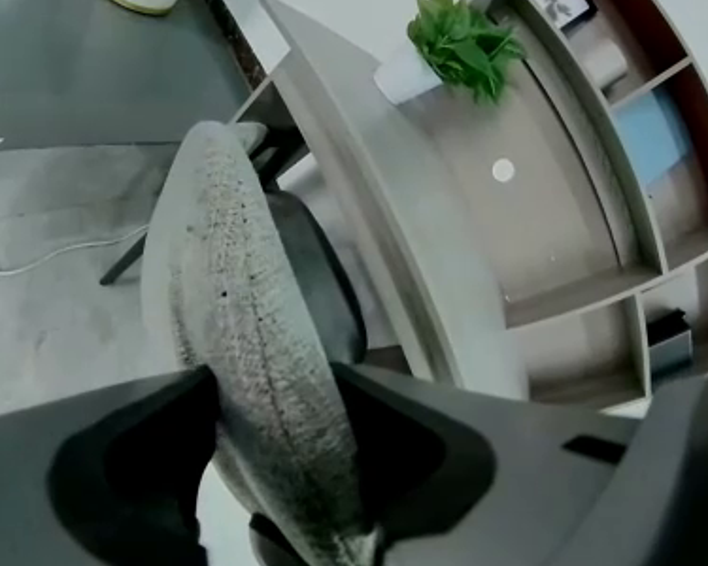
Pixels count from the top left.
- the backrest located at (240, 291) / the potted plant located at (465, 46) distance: 52.3 cm
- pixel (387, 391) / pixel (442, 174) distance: 56.4 cm
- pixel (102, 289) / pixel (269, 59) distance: 90.2 cm
